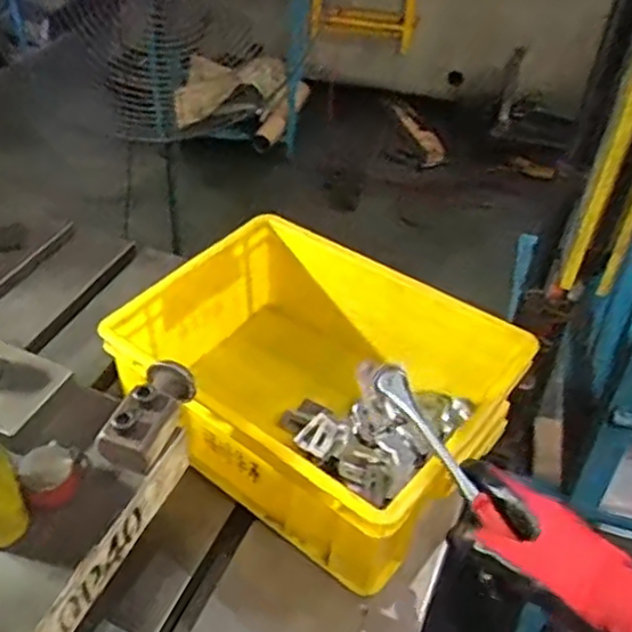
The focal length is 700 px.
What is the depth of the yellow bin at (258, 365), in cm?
70.2
